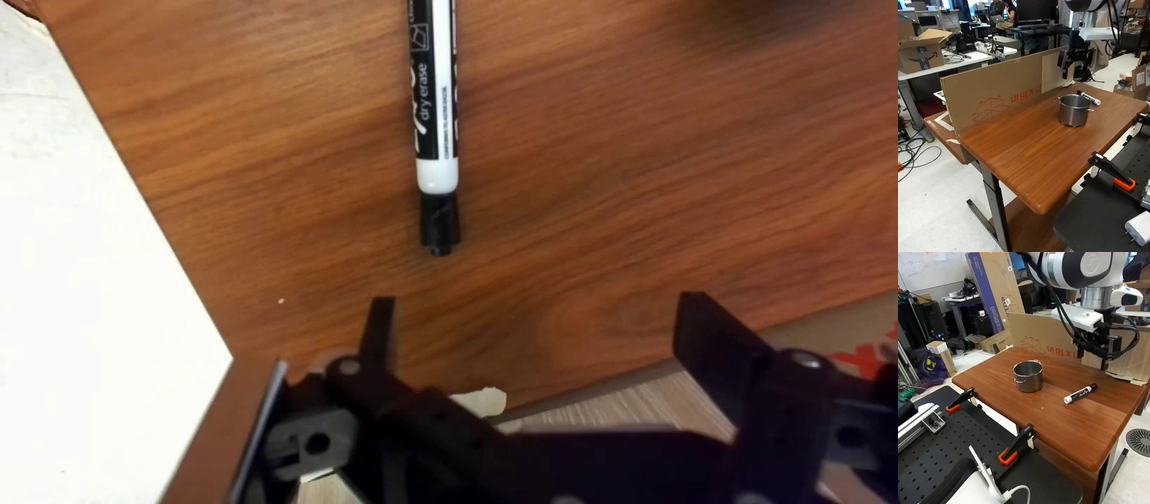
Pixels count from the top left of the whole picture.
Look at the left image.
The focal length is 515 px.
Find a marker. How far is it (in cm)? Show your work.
Location: (435, 126)
Opposite edges: (415, 128), (458, 128)
Size in the image = 458 - 415 = 43 px
Physical size ~ 1.7 cm
Distance from the camera = focal length * physical size / size in the image = 515 * 1.7 / 43 = 20.4 cm
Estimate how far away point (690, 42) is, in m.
0.202
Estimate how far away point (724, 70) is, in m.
0.206
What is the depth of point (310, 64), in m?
0.199
